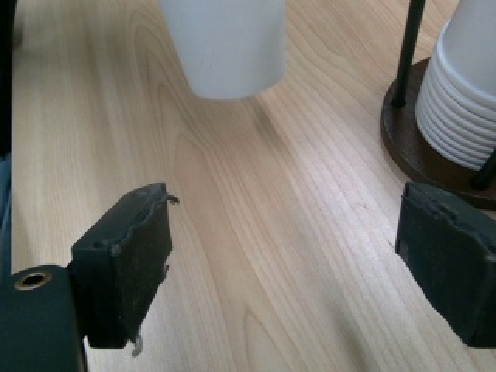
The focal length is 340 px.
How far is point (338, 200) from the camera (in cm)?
18.9
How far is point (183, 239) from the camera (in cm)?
19.5
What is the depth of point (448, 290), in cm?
7.5
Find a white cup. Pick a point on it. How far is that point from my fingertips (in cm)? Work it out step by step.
Where the fingertips would meet: pixel (283, 205), depth ≈ 11.2 cm
White cup: pixel (227, 31), depth ≈ 14.8 cm
Ahead = object depth - fingertip depth = 14.8 - 11.2 = 3.6 cm
Right of the fingertips ≈ -2.2 cm
Down from the fingertips ≈ -7.5 cm
Straight-line distance = √(ahead² + right² + down²) = √(3.6² + (-2.2)² + (-7.5)²) = 8.6 cm
